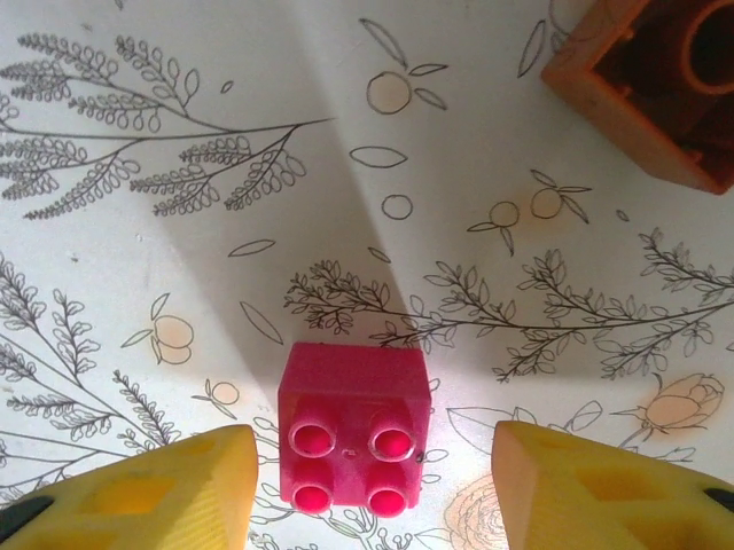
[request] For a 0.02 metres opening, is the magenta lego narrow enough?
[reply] No
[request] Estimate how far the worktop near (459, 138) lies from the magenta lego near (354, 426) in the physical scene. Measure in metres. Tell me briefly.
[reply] I get 0.062 metres.
